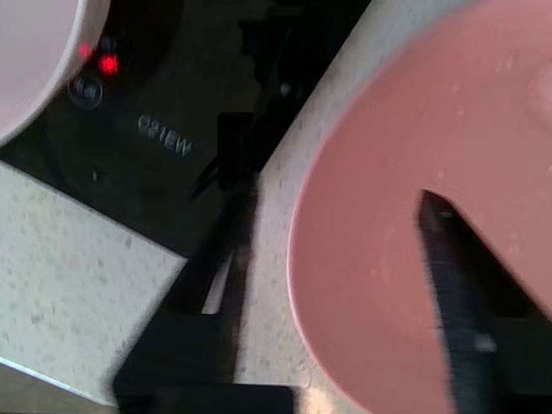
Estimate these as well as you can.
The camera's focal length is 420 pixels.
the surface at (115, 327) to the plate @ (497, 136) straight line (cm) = 19.1
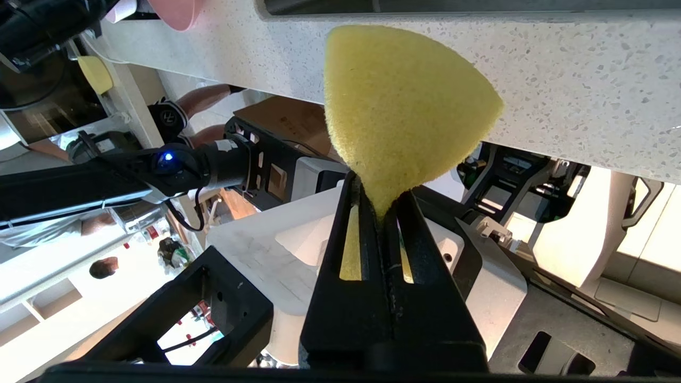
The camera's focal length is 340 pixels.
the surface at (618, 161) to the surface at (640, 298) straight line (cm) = 113.8
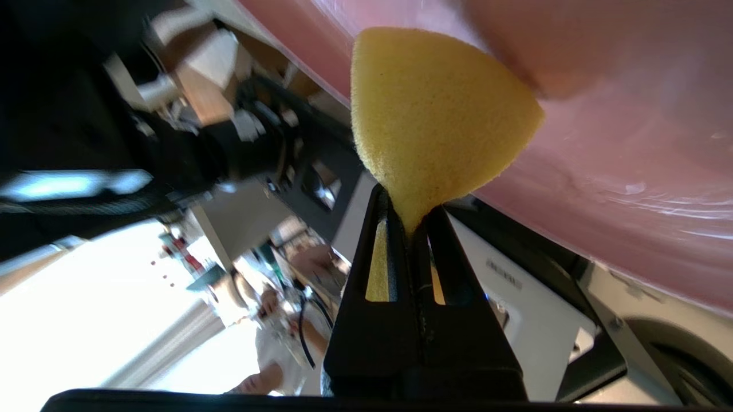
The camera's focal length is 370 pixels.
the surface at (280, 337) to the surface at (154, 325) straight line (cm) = 219.9
